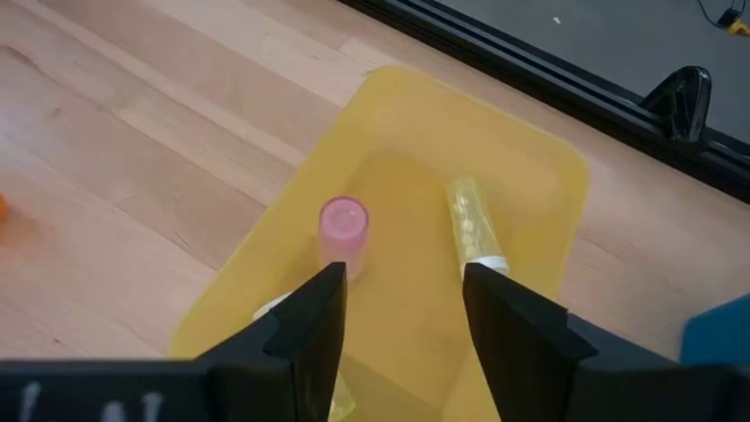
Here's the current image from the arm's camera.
Starting at the pale bottle at (475, 225) and applying the offset to the pink bottle at (343, 223) twice, on which side of the pink bottle at (343, 223) do you land, right or left?
(A) right
(B) left
(B) left
If I tell someone standing where the camera is to look left of the pale bottle at (475, 225) to find the pink bottle at (343, 223), is that correct advice?
(A) no
(B) yes
(B) yes
